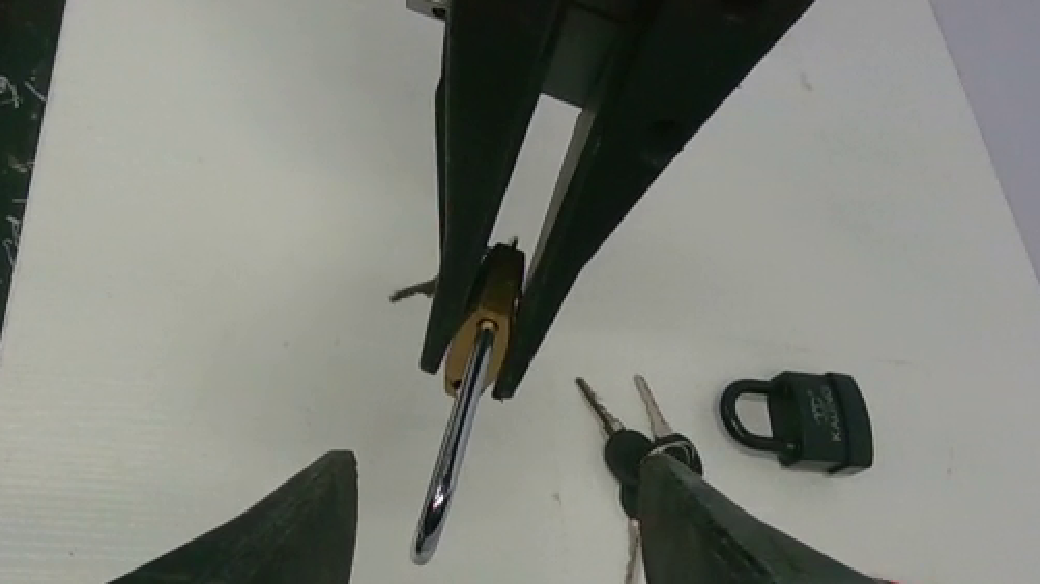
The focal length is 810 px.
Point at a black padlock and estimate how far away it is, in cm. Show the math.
Pixel: (796, 421)
Opposite edges: (796, 371), (796, 466)
Size in pixels = 466 - 371 = 95 px
Actual size: about 5.4 cm
Distance = focal length * actual size / size in pixels = 810 * 5.4 / 95 = 46.0 cm
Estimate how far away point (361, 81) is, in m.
0.437
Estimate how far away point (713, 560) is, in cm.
9.5
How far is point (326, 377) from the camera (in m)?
0.360
